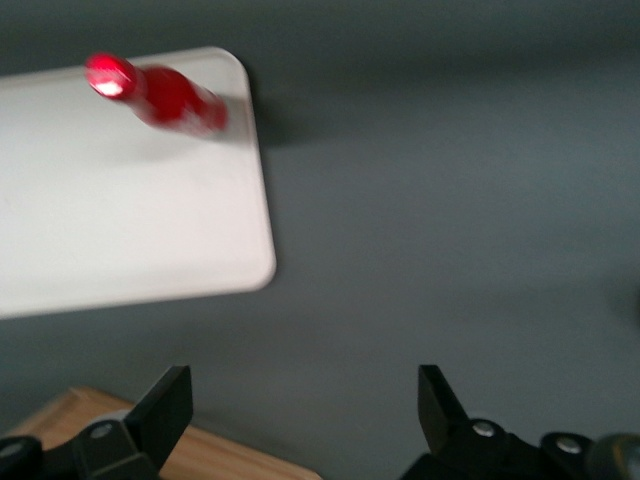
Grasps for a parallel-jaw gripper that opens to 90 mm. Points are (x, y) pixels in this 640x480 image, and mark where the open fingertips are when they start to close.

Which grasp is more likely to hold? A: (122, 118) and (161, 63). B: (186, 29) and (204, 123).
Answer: A

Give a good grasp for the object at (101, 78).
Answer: [[135, 128], [155, 56]]

